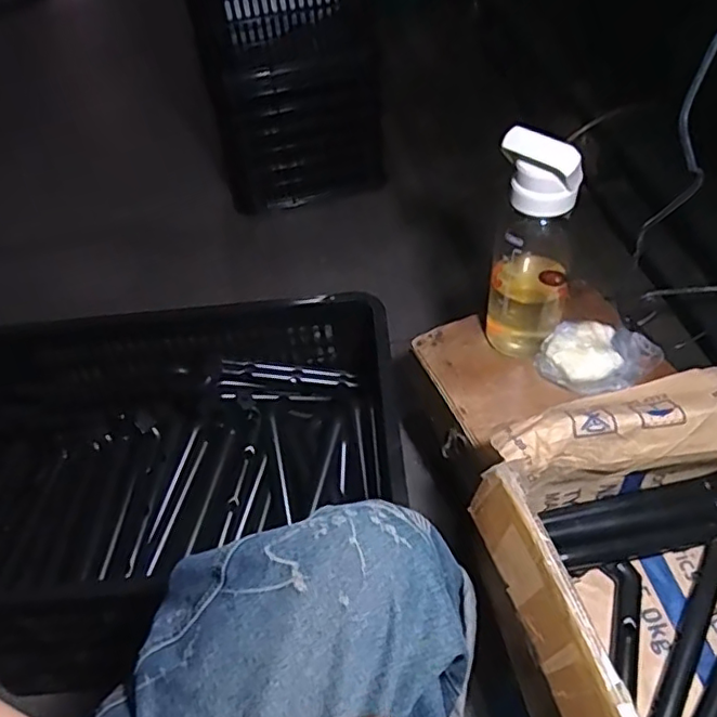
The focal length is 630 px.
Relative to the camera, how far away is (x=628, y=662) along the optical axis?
55.7 centimetres

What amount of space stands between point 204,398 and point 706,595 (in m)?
0.58

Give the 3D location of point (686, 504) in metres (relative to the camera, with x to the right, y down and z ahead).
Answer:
(0.316, 0.140, 0.606)

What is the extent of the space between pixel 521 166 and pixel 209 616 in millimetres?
491

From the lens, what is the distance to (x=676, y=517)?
605 mm

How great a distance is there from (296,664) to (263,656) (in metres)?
0.02

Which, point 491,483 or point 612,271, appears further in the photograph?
point 612,271

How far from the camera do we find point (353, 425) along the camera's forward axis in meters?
0.77

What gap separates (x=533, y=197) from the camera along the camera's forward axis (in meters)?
0.63

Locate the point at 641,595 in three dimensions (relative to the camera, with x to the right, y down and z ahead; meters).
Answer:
(0.269, 0.225, 0.597)

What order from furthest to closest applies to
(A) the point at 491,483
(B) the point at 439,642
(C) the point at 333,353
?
(C) the point at 333,353 > (A) the point at 491,483 > (B) the point at 439,642

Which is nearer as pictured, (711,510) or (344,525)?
(344,525)

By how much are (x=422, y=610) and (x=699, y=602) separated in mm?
316

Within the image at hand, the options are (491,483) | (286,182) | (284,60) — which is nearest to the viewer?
(491,483)

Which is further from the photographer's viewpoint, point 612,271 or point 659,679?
point 612,271

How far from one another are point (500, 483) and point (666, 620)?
0.22 metres

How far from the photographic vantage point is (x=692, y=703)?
53.8 cm

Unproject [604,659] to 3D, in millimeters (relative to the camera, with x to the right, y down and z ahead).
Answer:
(176, 215, 450)

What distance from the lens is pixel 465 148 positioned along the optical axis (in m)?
1.34

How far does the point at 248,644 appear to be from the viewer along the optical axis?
0.40 metres

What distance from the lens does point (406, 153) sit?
4.344ft

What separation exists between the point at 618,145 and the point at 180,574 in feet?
3.50

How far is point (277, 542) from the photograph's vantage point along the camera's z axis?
1.427 ft
